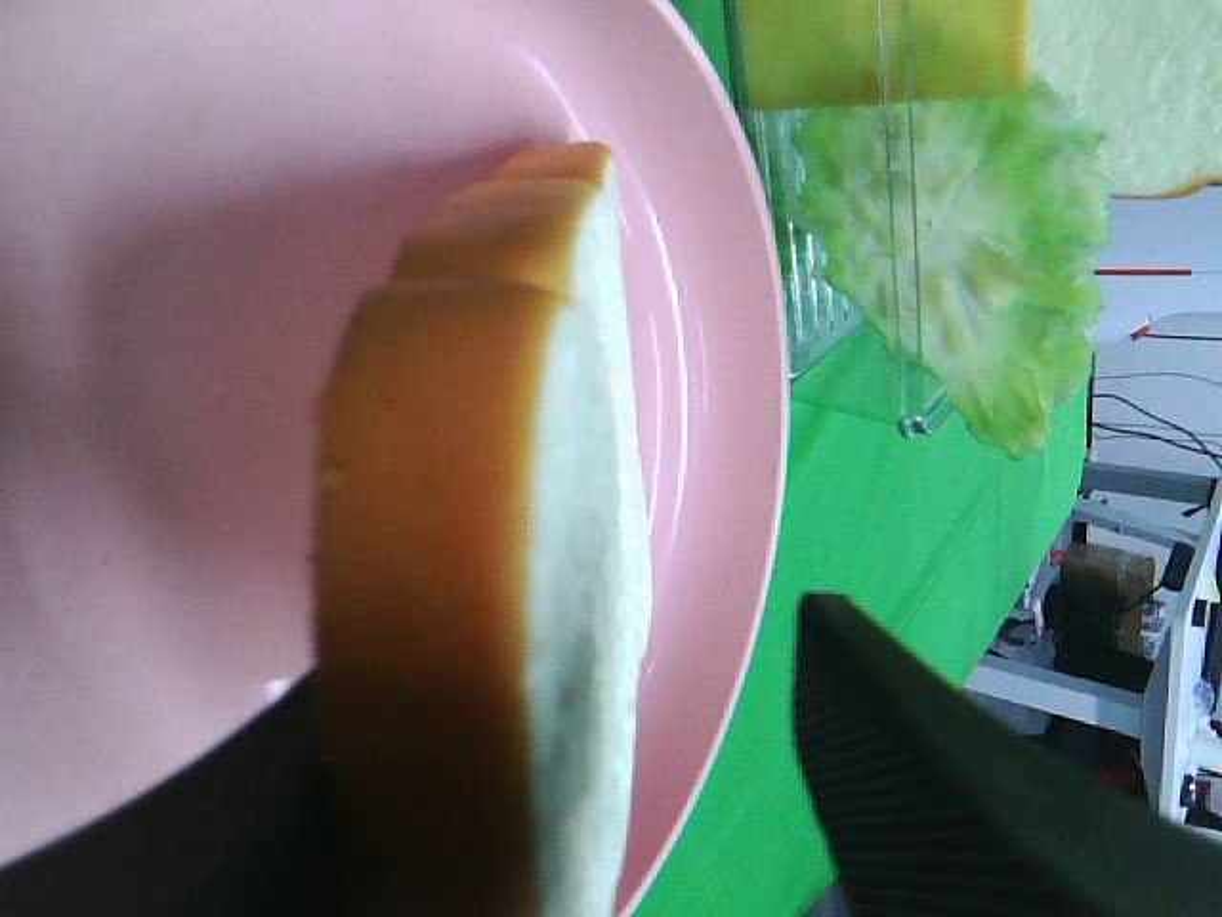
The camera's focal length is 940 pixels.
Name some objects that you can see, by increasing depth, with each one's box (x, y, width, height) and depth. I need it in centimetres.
1. pink plate: [0, 0, 789, 909]; 13.6 cm
2. green lettuce leaf: [794, 84, 315, 373]; 22.7 cm
3. yellow cheese slice: [737, 0, 290, 109]; 24.8 cm
4. white bread slice: [1027, 0, 195, 197]; 29.3 cm

